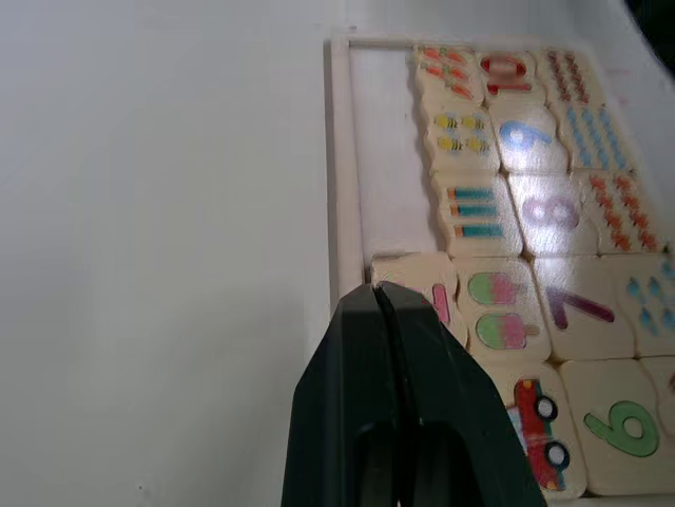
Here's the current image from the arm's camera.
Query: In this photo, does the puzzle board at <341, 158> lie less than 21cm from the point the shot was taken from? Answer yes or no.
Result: yes
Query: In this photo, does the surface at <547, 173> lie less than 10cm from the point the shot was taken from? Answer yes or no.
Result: no
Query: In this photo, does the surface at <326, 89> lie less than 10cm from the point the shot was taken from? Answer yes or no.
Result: no
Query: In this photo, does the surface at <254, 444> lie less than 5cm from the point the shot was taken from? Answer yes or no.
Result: no
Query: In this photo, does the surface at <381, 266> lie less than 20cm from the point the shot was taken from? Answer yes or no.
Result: yes
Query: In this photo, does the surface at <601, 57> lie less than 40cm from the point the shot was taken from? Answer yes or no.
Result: yes
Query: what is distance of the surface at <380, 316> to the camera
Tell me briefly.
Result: 7.8cm.
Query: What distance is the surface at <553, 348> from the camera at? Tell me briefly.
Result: 12.8cm or so.
